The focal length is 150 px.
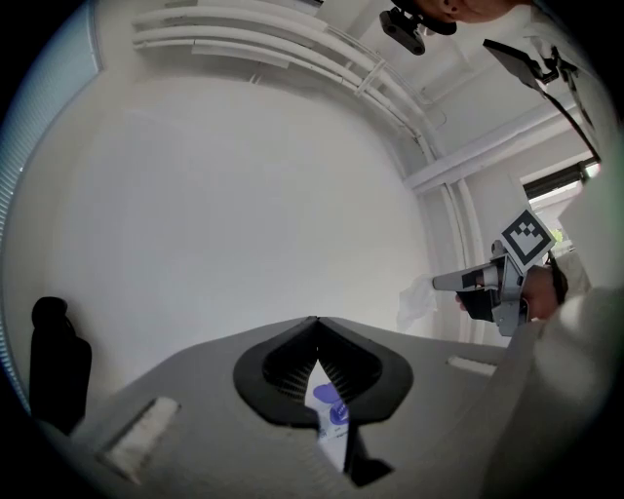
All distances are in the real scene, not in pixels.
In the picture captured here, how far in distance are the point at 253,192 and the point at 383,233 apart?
845 mm

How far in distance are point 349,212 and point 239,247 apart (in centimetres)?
62.3

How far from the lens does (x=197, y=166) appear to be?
0.504 m

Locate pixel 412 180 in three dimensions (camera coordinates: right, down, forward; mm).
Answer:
(1007, -679, 1275)

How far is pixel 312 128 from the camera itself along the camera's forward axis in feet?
2.864

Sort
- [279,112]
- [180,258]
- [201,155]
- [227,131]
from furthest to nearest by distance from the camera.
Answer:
1. [279,112]
2. [227,131]
3. [201,155]
4. [180,258]

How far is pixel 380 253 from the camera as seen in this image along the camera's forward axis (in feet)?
2.992

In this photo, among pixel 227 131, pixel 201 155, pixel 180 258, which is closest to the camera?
pixel 180 258

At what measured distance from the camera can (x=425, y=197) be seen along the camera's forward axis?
4.894ft

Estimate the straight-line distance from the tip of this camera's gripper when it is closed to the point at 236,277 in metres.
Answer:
0.515

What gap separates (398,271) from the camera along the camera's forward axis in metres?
0.975

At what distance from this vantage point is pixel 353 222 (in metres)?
0.848

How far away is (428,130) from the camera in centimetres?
104.3

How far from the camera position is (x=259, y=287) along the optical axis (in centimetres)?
55.1

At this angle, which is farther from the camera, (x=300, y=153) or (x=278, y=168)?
(x=300, y=153)

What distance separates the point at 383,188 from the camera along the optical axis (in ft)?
3.597

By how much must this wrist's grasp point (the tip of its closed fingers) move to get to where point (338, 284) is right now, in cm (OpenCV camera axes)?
(11.4, 13.4, 61.1)

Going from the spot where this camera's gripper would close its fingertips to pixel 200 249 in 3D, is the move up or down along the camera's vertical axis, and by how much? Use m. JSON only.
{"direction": "up", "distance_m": 0.042}

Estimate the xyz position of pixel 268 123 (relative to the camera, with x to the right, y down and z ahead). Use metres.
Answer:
(-0.277, -0.749, 0.716)

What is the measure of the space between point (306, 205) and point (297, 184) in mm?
120

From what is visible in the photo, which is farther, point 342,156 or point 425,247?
point 425,247

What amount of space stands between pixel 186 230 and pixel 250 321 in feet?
1.397

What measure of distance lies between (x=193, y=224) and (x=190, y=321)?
0.362 metres

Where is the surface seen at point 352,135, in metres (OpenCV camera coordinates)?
(0.326, -0.960, 1.077)

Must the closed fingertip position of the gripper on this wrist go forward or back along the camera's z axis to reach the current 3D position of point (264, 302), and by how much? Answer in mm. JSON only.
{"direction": "forward", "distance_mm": 439}

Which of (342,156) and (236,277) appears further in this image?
(342,156)

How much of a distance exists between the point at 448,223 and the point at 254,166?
187.1 centimetres
